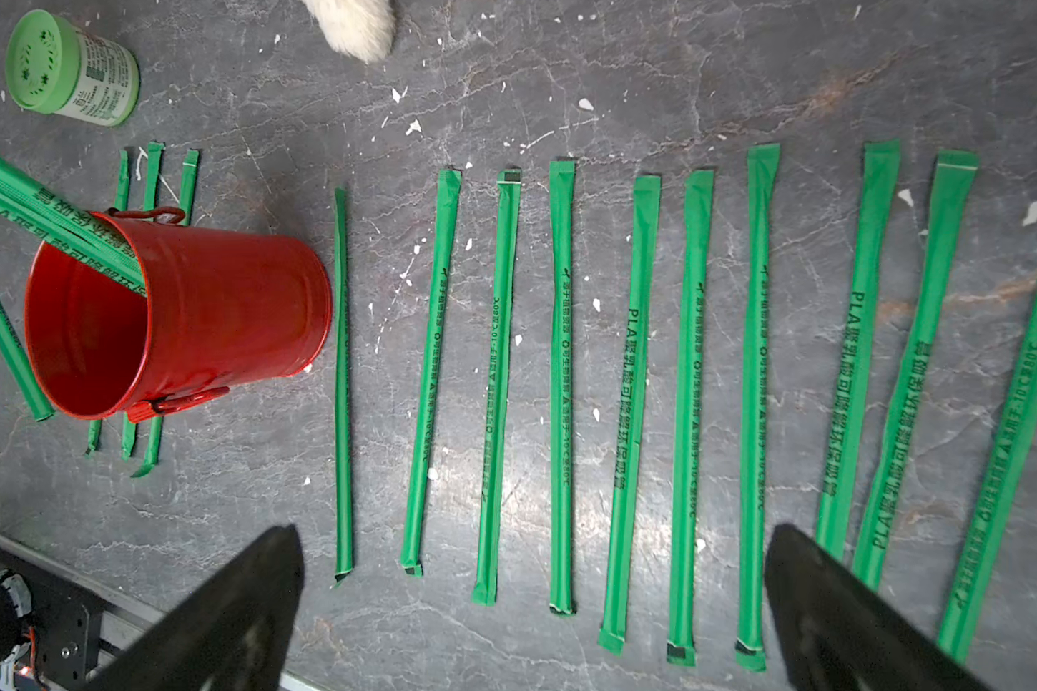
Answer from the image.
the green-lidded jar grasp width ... 2 inches
